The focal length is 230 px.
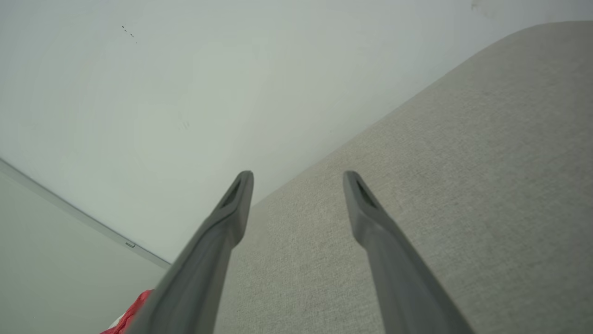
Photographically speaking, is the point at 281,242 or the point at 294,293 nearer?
the point at 294,293

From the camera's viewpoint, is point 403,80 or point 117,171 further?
point 117,171

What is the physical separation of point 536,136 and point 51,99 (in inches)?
43.16

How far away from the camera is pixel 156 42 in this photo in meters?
0.563

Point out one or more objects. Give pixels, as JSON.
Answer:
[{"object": "garment", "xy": [132, 313]}]

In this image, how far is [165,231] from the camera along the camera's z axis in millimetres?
929

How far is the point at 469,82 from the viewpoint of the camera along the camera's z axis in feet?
1.068

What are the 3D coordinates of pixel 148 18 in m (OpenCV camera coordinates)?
(-0.361, -0.359, 0.535)

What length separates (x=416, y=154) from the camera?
0.947 feet

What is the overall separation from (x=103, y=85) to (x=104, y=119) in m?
0.110

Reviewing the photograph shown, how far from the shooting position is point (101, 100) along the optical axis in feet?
2.129

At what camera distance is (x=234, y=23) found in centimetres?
53.2

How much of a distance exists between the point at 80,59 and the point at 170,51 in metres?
0.268

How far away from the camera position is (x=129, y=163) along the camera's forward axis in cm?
75.9

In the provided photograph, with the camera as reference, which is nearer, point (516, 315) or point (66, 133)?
point (516, 315)

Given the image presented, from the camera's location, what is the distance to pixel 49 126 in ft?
2.304

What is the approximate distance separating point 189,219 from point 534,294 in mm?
951

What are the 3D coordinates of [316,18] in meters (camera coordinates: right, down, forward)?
(0.050, -0.340, 0.518)
